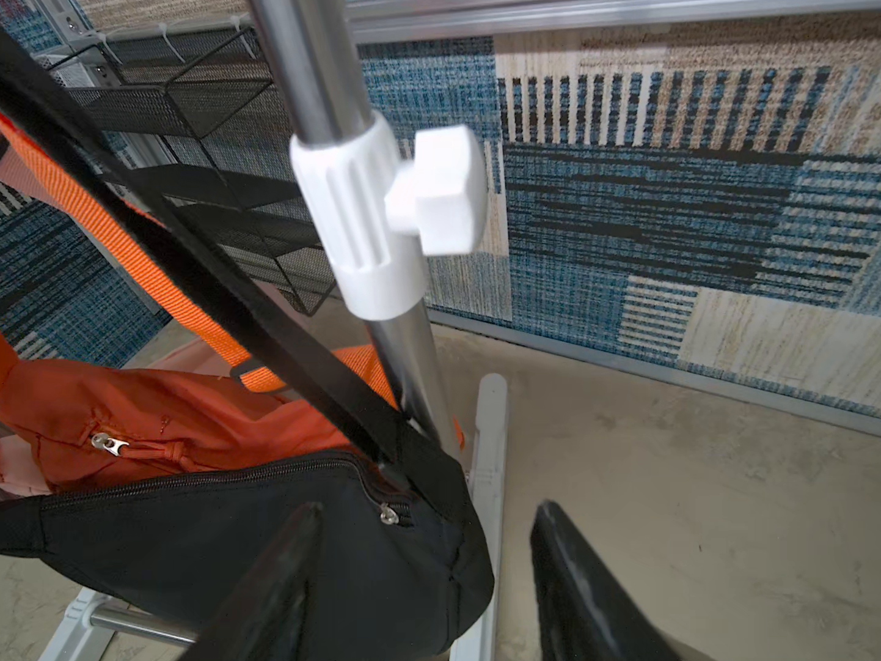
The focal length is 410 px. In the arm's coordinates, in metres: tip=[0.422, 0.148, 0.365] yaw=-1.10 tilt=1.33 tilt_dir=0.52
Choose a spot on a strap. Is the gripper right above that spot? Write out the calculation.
Strap: pixel (253, 312)
Going straight down, the gripper lands: below the image
Offset right in the image ≈ -0.051 m
Offset up in the image ≈ 0.054 m
Image right, in the arm's axes = (cos(yaw), sin(yaw)) = (cos(-1.10), sin(-1.10)) = (0.454, -0.891)
Image up, in the arm's axes = (-sin(yaw), cos(yaw)) = (0.891, 0.454)
Move = offset right * image right + offset up * image up = -0.051 * (0.454, -0.891) + 0.054 * (0.891, 0.454) = (0.025, 0.070) m
New position = tip + move = (0.422, 0.148) + (0.025, 0.070) = (0.447, 0.218) m
Length of the move = sqrt(0.025^2 + 0.070^2) = 0.074 m
Lined up (within 0.02 m)? 0.074 >= 0.02, so no
